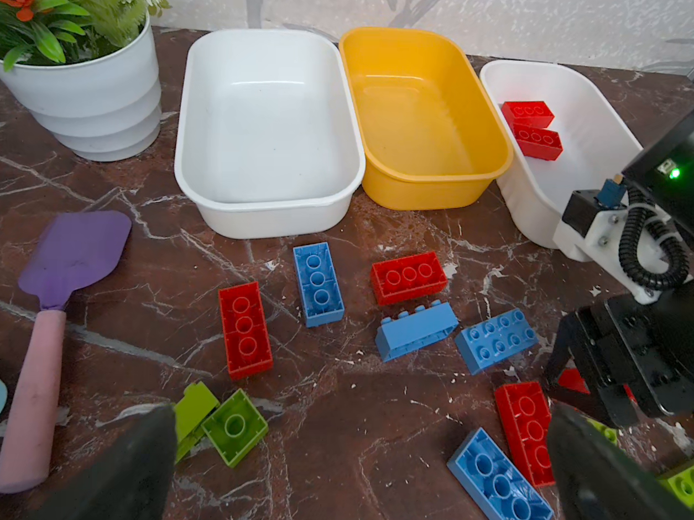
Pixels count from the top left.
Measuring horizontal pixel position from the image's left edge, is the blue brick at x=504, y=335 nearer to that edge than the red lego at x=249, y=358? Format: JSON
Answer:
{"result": "no"}
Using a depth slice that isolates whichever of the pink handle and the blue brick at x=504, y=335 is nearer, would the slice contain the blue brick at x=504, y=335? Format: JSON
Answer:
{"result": "no"}
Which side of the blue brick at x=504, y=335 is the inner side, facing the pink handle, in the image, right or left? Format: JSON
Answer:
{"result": "left"}
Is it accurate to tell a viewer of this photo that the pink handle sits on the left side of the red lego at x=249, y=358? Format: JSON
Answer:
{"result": "yes"}
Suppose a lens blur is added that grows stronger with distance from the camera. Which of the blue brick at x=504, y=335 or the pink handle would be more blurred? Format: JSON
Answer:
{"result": "the blue brick"}
